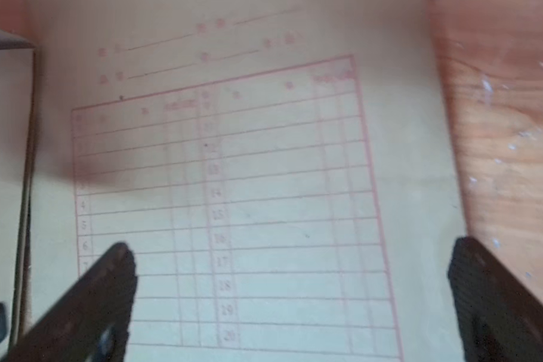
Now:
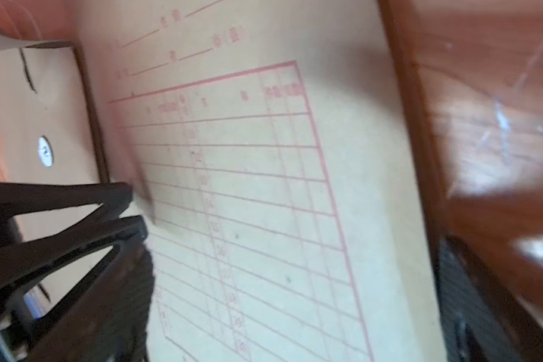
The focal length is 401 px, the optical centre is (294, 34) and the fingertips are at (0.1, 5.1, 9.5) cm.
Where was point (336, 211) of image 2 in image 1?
[374, 177]
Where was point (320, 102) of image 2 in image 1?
[372, 83]
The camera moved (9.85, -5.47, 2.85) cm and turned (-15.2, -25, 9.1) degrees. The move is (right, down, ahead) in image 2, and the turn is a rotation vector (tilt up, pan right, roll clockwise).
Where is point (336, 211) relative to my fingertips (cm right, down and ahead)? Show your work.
Match in image 1: (374, 177)
Lens distortion: small
With the camera's turn undone = (374, 177) rotated by (15.2, 25, -9.1) degrees = (595, 50)
Disparity in x = 595 - 336 = 259 px
Pixels from centre = 595 - 294 = 301 px
Depth = (focal length * move right - pixels from centre * move ahead) / disparity = (401 * 9.85 - 301 * 2.85) / 259 = (3949.85 - 857.85) / 259 = 3092 / 259 = 11.9 cm
Right of the camera ~ 1.3 cm
Down from the camera ~ 4.9 cm
From the fingertips = (right, down, depth) - fingertips = (1.3, 4.9, 11.9) - (0.1, 5.1, 9.5) = (1.2, -0.2, 2.4) cm
Between the fingers? no
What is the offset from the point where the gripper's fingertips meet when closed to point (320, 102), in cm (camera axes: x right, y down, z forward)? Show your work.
Match in image 1: (372, 83)
Lens distortion: small
With the camera's turn undone = (372, 83) rotated by (15.2, 25, -9.1) degrees = (587, -59)
Disparity in x = 587 - 320 = 267 px
Pixels from centre = 587 - 294 = 293 px
Depth = (focal length * move right - pixels from centre * move ahead) / disparity = (401 * 9.85 - 293 * 2.85) / 267 = (3949.85 - 835.05) / 267 = 3114.8 / 267 = 11.7 cm
Right of the camera = (x - centre x) * depth / focal length = (320 - 294) * 11.7 / 401 = 0.8 cm
Down from the camera = (y - centre y) * depth / focal length = (102 - 34) * 11.7 / 401 = 2.0 cm
From the fingertips = (right, down, depth) - fingertips = (0.8, 2.0, 11.7) - (0.1, 5.1, 9.5) = (0.7, -3.1, 2.2) cm
Between the fingers? no
